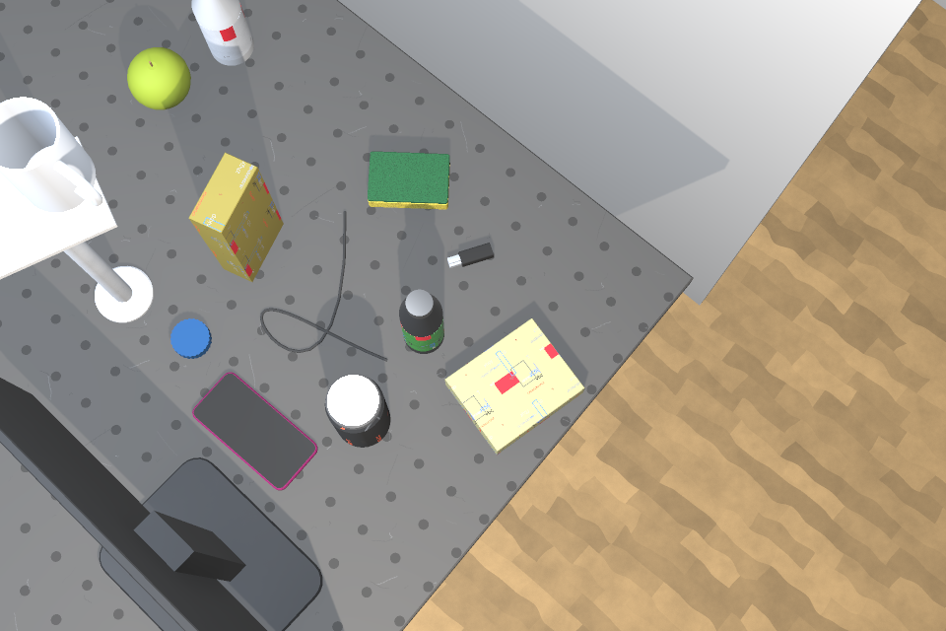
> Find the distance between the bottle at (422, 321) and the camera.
Close to 1.33 meters.
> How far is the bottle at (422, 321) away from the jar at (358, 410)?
0.12 meters or so.
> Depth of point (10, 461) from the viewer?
Roughly 1.41 meters from the viewpoint.
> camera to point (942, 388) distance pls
Its depth is about 2.35 meters.
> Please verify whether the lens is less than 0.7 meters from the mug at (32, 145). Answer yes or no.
no
